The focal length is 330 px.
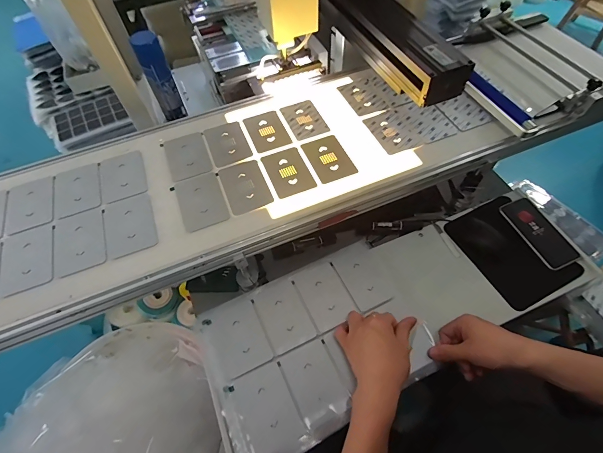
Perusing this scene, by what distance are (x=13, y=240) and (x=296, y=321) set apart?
504 millimetres

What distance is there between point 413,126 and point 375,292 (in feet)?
1.114

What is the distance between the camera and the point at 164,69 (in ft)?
2.743

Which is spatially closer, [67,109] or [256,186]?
[256,186]

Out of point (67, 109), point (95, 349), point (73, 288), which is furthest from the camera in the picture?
point (67, 109)

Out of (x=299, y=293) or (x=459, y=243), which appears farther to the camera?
(x=459, y=243)

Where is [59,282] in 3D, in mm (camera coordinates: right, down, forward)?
(-377, 87, 518)

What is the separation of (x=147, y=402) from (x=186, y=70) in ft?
3.165

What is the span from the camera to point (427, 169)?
24.33 inches

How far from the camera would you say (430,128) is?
664 mm

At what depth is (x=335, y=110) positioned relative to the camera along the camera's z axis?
708 mm

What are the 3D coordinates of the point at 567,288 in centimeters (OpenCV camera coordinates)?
(51.9, 12.1, 65.0)

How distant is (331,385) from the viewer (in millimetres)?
533

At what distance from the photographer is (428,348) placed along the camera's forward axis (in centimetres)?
55.5

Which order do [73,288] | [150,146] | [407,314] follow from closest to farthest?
[73,288] → [407,314] → [150,146]

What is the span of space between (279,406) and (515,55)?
884 millimetres

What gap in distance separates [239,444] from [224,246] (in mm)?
305

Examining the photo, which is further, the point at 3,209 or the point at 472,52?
the point at 472,52

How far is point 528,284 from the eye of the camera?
2.100 feet

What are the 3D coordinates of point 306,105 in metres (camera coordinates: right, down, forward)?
(0.010, -0.260, 0.716)

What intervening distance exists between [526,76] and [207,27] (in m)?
0.918

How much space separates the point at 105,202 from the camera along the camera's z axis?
0.598 metres

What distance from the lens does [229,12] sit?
0.987m
